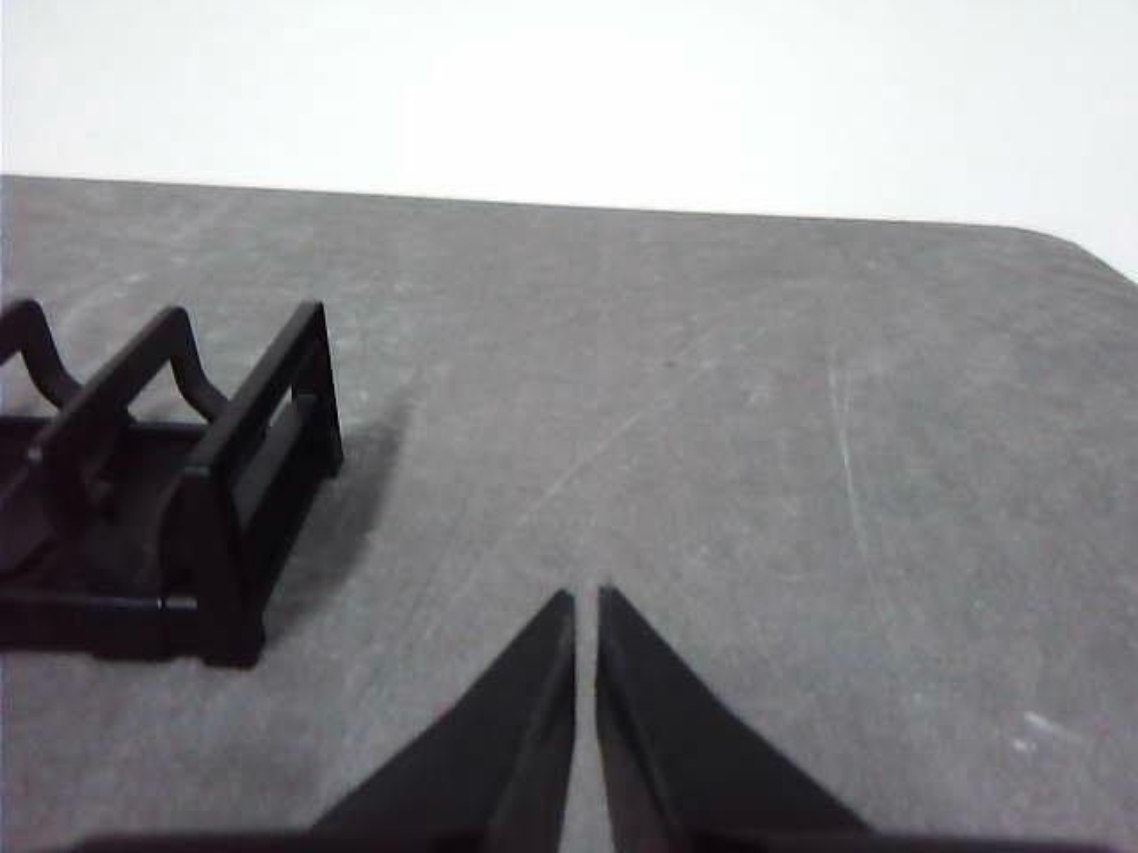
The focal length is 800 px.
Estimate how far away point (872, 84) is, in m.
0.651
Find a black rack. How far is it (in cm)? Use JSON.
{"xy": [104, 573], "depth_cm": 25.1}
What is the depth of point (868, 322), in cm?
52.3
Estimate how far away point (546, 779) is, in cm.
9.2
